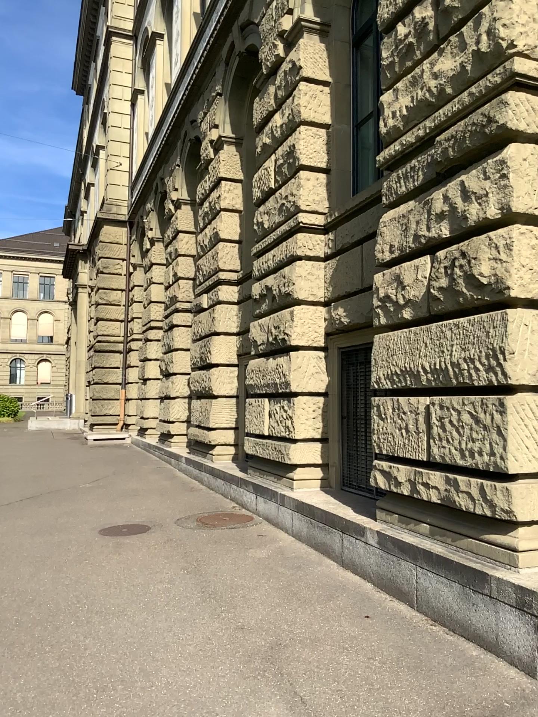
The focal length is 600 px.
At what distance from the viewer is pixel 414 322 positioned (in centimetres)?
432

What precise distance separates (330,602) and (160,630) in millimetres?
1138

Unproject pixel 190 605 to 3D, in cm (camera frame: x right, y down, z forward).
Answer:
(-51, 168, 394)

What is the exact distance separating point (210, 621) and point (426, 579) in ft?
4.61

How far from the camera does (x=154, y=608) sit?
3896 millimetres

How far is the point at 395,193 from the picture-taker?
4.76m

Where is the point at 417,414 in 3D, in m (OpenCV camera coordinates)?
(1.05, 0.45, 4.21)

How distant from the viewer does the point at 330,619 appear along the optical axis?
148 inches

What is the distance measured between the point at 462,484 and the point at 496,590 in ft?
2.20

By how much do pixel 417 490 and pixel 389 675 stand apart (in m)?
1.40

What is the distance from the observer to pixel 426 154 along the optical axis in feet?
14.5

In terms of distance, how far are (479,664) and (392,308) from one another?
8.07 ft

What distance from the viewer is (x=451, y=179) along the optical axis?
13.4 ft

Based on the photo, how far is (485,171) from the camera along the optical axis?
3.77 metres

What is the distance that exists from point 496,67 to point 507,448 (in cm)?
238

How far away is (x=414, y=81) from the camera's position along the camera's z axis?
183 inches

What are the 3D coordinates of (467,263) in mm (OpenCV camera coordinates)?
(1269, -555, 3787)

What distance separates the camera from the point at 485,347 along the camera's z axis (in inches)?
142
